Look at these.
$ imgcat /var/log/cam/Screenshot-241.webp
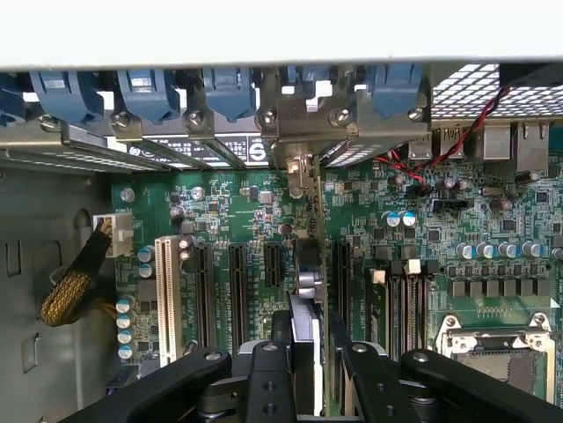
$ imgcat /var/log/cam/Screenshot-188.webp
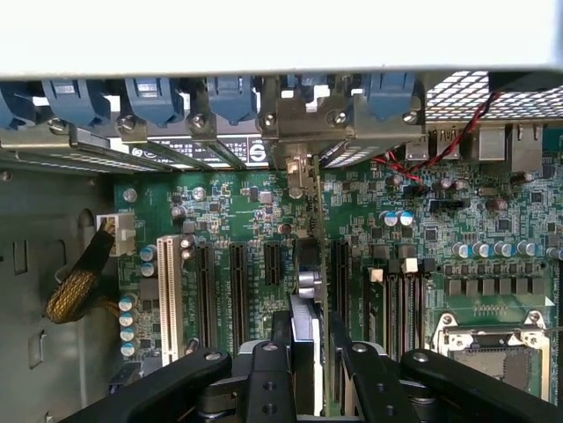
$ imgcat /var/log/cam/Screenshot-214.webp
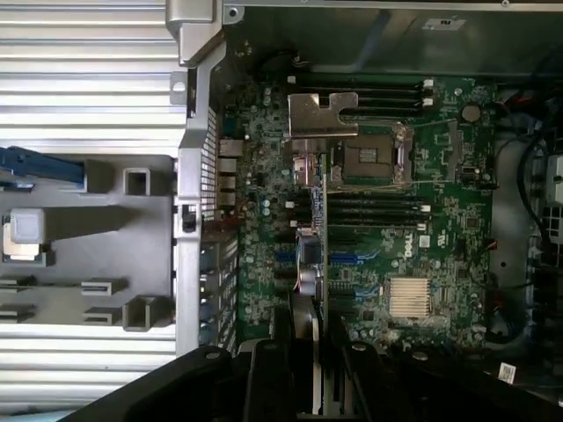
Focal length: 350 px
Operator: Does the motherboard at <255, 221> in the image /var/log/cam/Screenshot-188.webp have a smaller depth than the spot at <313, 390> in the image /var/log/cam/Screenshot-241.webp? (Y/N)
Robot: N
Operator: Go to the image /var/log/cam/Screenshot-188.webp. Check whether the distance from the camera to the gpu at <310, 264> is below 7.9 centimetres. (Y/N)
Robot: N
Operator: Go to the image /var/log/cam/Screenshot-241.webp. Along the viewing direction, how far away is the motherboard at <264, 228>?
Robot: 20.7 centimetres
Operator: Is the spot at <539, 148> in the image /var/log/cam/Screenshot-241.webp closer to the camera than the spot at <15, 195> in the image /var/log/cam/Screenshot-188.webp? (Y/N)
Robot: N
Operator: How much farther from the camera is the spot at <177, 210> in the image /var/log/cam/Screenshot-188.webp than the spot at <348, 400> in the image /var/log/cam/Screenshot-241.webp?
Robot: 11.0 centimetres
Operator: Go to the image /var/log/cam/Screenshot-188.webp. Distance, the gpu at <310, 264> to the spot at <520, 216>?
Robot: 15.2 centimetres
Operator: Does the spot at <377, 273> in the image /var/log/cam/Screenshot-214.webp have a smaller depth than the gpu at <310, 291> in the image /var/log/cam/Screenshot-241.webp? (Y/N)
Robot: N
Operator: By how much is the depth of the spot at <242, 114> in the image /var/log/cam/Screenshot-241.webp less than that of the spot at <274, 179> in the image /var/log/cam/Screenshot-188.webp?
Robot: 12.0 centimetres
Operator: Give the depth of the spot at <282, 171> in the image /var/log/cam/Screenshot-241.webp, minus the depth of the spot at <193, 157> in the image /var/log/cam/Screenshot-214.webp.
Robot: -3.6 centimetres
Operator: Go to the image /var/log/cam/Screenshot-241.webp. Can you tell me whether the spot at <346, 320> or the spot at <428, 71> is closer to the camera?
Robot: the spot at <428, 71>
